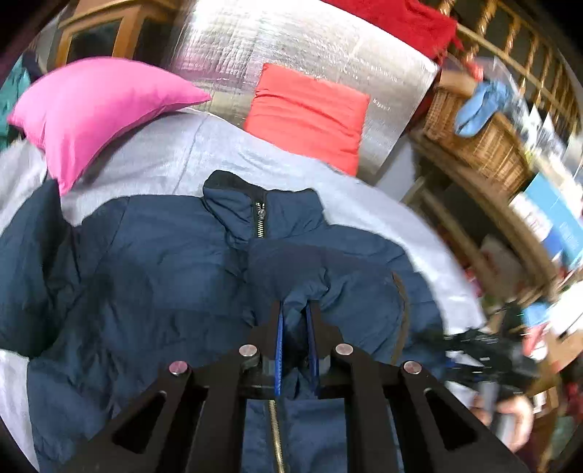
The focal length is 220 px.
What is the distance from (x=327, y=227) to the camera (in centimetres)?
32.0

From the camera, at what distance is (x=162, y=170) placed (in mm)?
335

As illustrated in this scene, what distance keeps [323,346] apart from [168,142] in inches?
17.00

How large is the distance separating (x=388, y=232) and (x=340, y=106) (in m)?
0.500

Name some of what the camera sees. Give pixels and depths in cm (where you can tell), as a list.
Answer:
- silver quilted panel (309, 43)
- orange-red cushion (309, 112): 61.4 cm
- navy puffer jacket (163, 276): 19.7 cm
- grey bed cover (189, 152): 35.9 cm
- wicker basket (484, 142)
- pink pillow (91, 109)

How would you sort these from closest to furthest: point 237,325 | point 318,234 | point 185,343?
1. point 185,343
2. point 237,325
3. point 318,234

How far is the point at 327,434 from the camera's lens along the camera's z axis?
0.139 metres

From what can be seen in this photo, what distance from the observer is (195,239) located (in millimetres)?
238

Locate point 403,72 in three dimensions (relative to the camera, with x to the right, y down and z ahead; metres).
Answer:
(0.426, -0.672, 0.567)

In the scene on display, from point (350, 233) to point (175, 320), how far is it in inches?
10.23

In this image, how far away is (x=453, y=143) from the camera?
0.495m

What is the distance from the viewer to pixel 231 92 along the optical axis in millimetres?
659

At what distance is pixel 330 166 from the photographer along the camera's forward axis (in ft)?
2.002

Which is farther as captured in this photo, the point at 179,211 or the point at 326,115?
the point at 326,115

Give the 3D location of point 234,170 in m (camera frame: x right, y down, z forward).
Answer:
(-0.111, -0.154, 0.404)

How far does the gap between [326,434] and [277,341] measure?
13.7cm

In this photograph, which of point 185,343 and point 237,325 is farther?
point 237,325

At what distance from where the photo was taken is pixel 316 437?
135 millimetres
